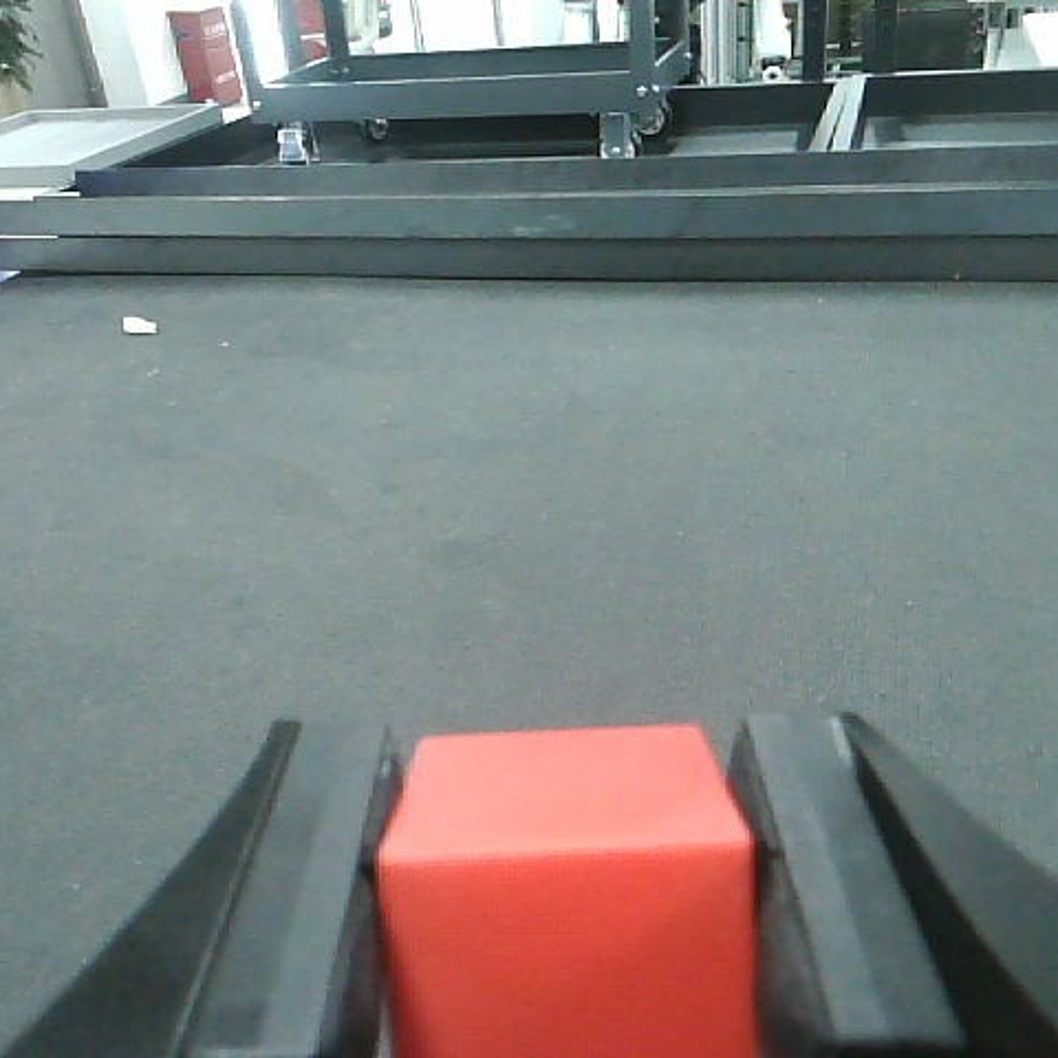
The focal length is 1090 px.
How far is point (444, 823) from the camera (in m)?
0.10
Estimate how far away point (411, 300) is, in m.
0.99
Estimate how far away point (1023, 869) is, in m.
0.09
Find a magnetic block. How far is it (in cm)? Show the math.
Pixel: (565, 871)
Opposite edges: (380, 895), (752, 891)
Apparent size = √((752 − 380)² + (895 − 891)²) = 372 px
Real size ≈ 3.2 cm
Depth = focal length × real size / apparent size = 1090 × 3.2 / 372 = 9.4 cm
